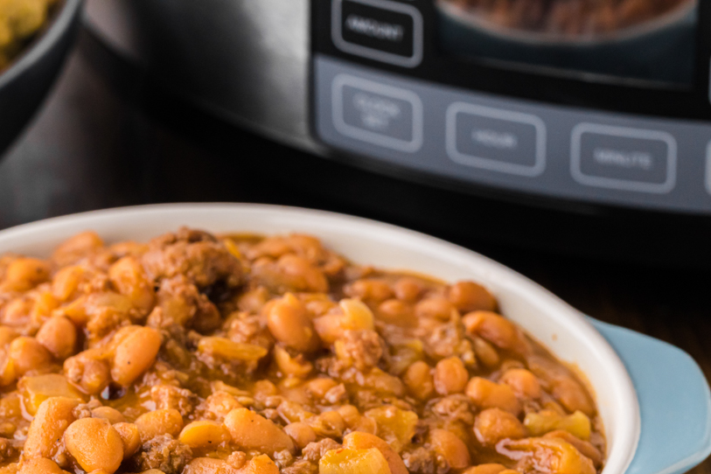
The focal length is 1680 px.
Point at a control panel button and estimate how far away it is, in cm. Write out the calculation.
Position in the image: (623, 157)
Opposite edges: (571, 150), (676, 166)
Span in the image = √((676 − 571)² + (166 − 150)²) = 106 px
Real span ≈ 2.4 cm
Distance from the camera = focal length × real span ÷ span in the image = 1680 × 2.4 ÷ 106 = 38.0 cm
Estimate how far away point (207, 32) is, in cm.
41.8
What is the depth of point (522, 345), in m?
0.352
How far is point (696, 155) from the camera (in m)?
0.366
